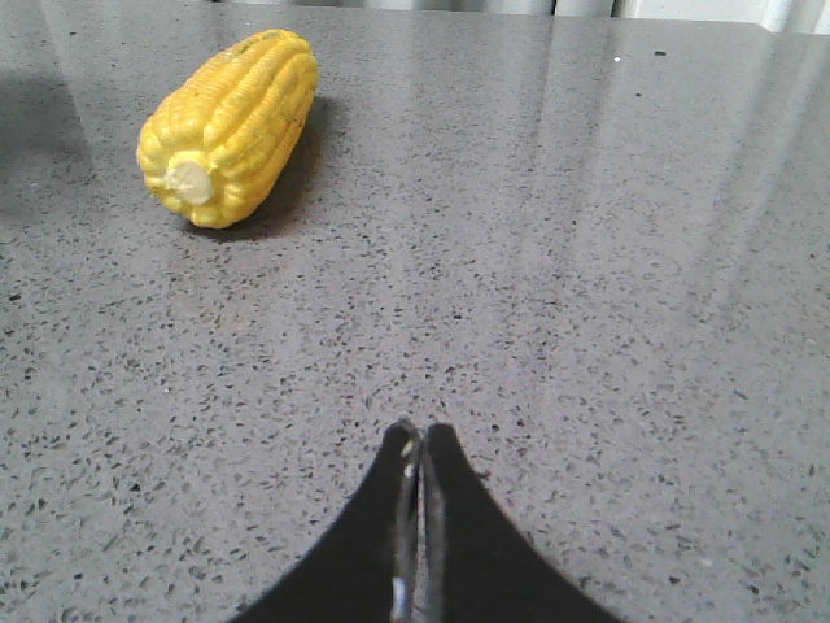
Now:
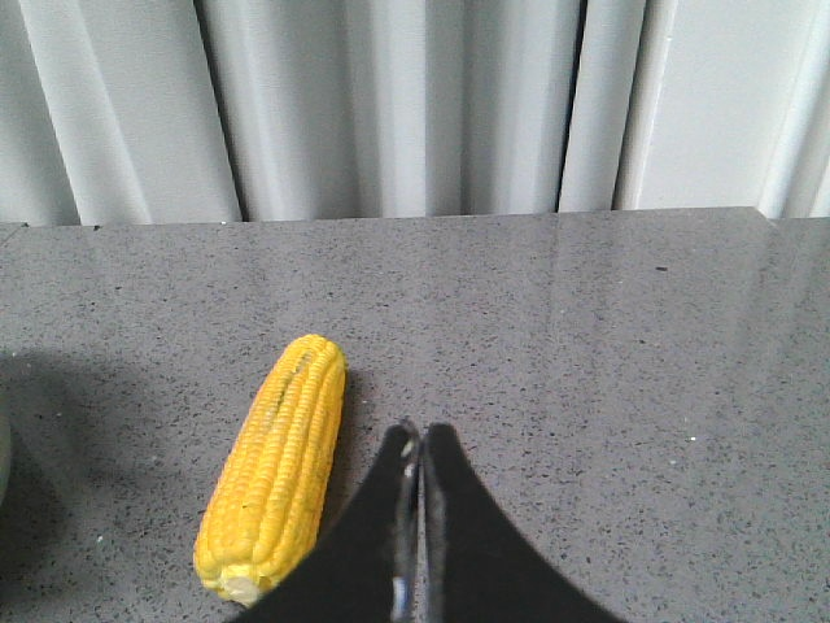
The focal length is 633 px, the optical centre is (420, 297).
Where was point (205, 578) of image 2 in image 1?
[149, 172]
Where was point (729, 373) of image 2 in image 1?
[728, 120]
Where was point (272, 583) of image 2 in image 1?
[226, 175]
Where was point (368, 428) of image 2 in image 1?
[341, 133]
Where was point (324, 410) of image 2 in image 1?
[293, 73]
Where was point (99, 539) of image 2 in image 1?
[33, 183]
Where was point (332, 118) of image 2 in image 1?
out of view
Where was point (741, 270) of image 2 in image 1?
[742, 61]
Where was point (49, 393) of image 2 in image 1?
out of view
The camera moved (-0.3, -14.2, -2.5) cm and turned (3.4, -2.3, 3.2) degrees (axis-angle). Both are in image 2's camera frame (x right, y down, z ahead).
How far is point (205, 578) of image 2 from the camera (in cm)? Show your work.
Match in image 1: (149, 172)
Lens distortion: small
With the camera's turn undone = (149, 172) rotated by (-3.4, 2.3, -3.2) degrees = (176, 226)
Shift in y = 226 - 578 = -352 px
Pixels from centre = 226 - 297 = -71 px
Depth = (focal length * move down - pixels from centre * move ahead) / shift = (633 * (-14.2) - (-71) * (-2.5)) / (-352) = (-8988.6 - 177.5) / (-352) = -9166.1 / (-352) = 26.0 cm
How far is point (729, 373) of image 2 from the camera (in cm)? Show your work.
Match in image 1: (728, 120)
Lens distortion: small
With the camera's turn undone = (728, 120) rotated by (-3.4, 2.3, -3.2) degrees = (745, 139)
Shift in y = 139 - 373 = -234 px
Pixels from centre = 139 - 297 = -158 px
Depth = (focal length * move down - pixels from centre * move ahead) / shift = (633 * (-14.2) - (-158) * (-2.5)) / (-234) = (-8988.6 - 395) / (-234) = -9383.6 / (-234) = 40.1 cm
